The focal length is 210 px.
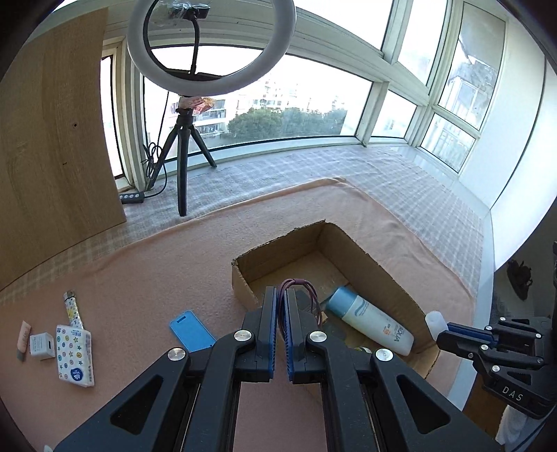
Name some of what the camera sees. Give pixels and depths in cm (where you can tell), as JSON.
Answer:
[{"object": "ring light tripod", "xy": [183, 153]}, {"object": "blue phone stand", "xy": [191, 335], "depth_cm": 22.5}, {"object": "maroon hair band", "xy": [303, 283]}, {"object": "cardboard box", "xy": [243, 274]}]

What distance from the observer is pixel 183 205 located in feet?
1.194

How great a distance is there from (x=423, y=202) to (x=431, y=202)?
0.197 feet

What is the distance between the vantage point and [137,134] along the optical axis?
12.62 inches

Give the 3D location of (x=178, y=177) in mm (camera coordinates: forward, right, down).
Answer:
(346, -182, -108)

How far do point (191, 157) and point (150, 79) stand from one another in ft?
0.868

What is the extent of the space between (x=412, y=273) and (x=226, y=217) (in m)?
0.379

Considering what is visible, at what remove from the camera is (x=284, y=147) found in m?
0.625

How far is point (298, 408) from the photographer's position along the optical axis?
18.9 cm

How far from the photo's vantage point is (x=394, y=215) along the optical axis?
50.5 cm

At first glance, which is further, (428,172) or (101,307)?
(428,172)

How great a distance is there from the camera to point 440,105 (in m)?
0.967

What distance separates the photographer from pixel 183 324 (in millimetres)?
233

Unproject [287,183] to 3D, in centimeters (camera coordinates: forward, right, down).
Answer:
(50.4, 1.9, -13.0)

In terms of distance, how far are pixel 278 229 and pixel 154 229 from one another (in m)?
0.226

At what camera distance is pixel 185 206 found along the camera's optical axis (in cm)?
36.8

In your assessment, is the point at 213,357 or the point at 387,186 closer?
the point at 213,357

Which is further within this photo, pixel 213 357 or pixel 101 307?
pixel 101 307
